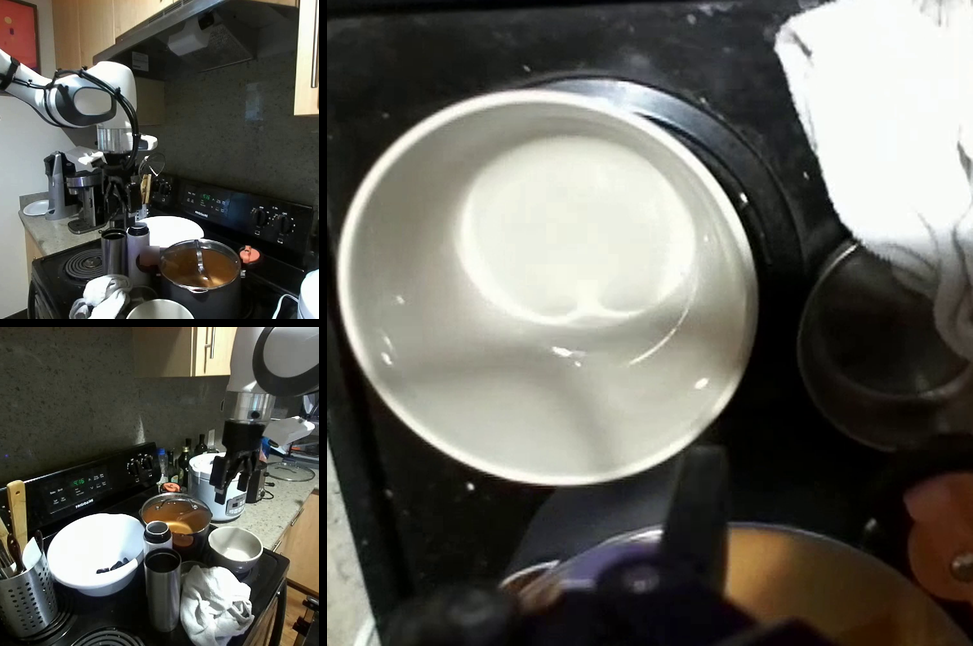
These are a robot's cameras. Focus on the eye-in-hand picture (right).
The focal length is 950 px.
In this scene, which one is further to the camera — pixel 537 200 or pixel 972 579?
pixel 537 200

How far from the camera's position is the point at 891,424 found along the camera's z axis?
44.9cm

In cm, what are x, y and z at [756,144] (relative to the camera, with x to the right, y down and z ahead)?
(4.9, -8.1, 43.2)

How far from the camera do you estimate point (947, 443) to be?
32.6 centimetres

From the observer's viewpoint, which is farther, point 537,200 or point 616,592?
point 537,200

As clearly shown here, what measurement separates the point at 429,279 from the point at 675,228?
0.347 feet

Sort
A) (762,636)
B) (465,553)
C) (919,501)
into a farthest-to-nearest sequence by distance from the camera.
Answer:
(465,553), (919,501), (762,636)

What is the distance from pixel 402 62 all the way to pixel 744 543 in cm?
25.7

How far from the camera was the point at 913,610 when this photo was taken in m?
0.325

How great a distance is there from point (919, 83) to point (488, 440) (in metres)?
0.222

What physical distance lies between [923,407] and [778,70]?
17.5 cm

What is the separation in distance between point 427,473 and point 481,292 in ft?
0.361

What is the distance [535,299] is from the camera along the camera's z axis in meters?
0.444

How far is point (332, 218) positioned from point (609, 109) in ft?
0.570

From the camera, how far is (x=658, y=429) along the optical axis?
39.2 centimetres

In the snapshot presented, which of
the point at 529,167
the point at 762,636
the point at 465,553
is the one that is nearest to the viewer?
the point at 762,636

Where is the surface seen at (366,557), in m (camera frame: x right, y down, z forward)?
(-0.142, 0.121, 0.506)

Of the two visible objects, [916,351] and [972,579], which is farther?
[916,351]

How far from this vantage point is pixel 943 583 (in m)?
0.329

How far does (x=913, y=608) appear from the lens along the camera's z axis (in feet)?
1.065

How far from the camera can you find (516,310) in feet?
1.459

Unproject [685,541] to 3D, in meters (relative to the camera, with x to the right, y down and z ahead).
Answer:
(0.005, 0.030, 0.127)

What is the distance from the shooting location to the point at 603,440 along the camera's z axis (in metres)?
0.406
